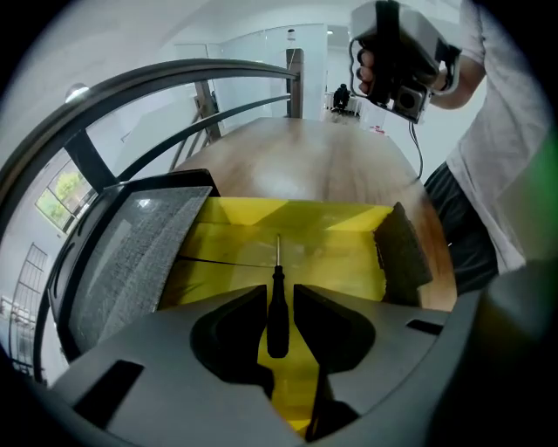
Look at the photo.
For this image, determine the depth of the spot at x=225, y=261. Report lengths in centimetres.
Answer: 12.1 centimeters
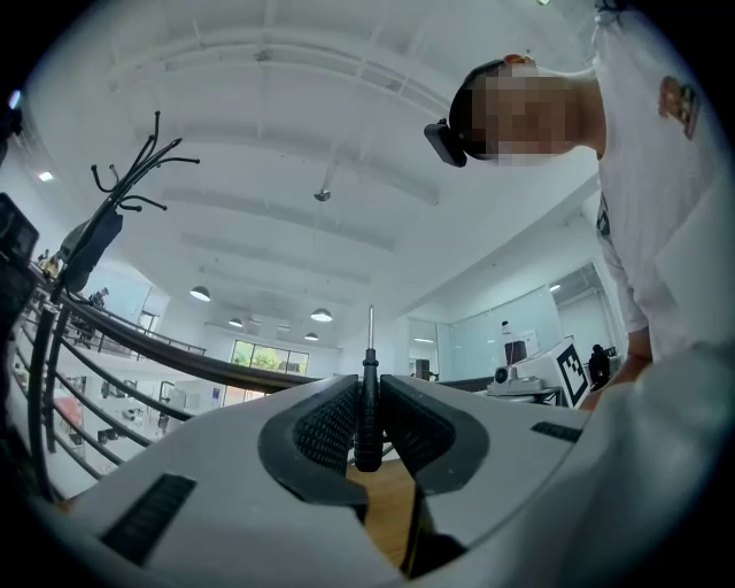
For this image, determine the depth of the spot at x=479, y=287. Report lengths in centimetres.
Answer: 390.8 centimeters
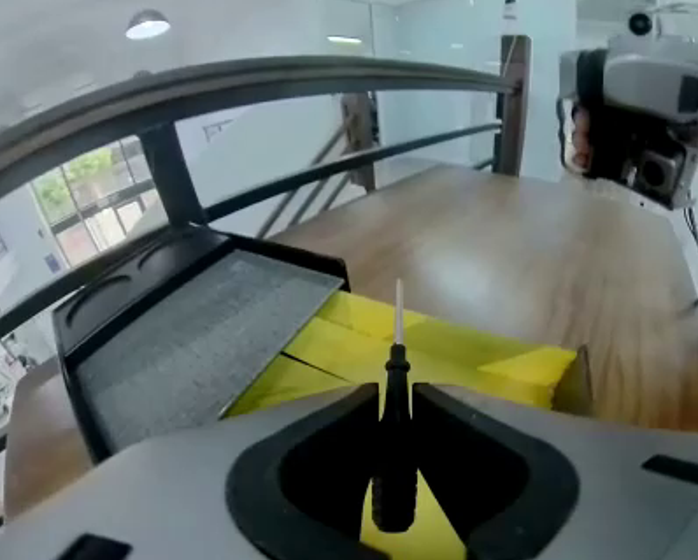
For this image, determine the depth of the small screwdriver near x=393, y=478. Report lengths in centimetres.
Answer: 8.6 centimeters
